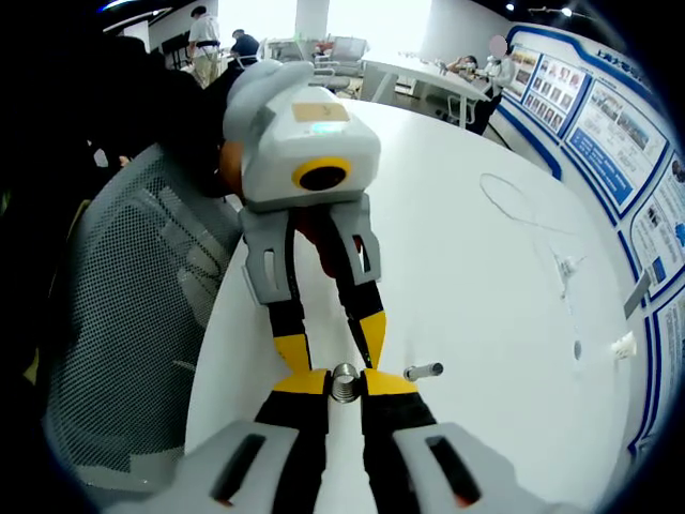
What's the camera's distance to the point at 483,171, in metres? Approximately 0.439 metres
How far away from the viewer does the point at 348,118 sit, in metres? Approximately 0.098 metres
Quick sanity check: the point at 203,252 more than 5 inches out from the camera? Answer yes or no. Yes
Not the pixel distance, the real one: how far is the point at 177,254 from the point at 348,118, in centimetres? Approximately 22.6 centimetres
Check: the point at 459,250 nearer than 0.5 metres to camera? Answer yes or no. Yes
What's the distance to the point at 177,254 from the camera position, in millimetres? Approximately 201 millimetres
